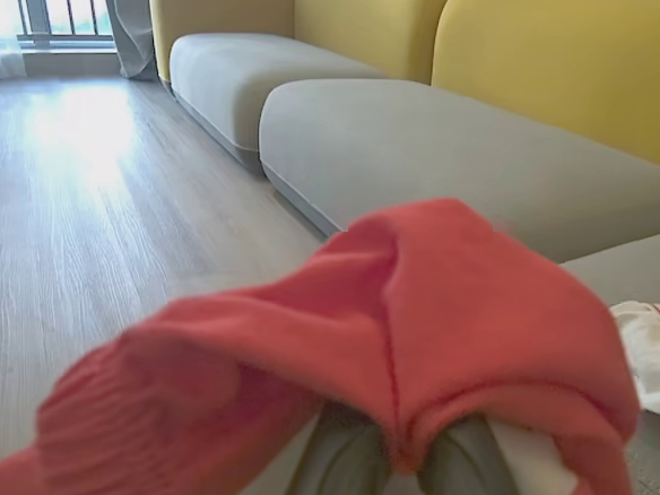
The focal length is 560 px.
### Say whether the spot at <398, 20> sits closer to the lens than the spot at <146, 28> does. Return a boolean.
true

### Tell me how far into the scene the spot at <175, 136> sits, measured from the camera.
2.4 metres

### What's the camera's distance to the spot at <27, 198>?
1.7 metres

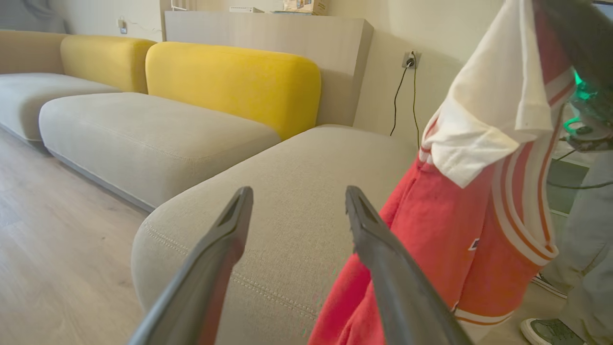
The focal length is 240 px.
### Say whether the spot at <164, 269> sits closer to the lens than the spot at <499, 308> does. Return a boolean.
false

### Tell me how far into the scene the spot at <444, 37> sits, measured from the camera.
1.2 metres

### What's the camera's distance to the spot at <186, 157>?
0.7 metres

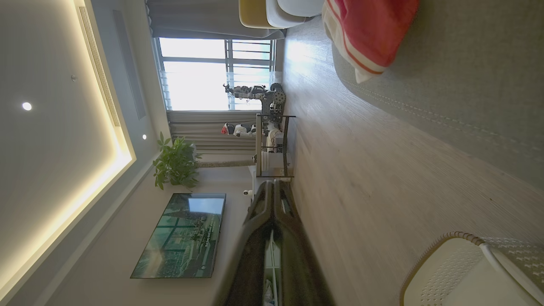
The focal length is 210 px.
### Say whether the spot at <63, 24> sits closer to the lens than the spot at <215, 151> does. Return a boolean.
true

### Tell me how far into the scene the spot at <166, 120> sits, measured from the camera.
3.9 metres

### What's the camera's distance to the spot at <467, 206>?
0.5 metres

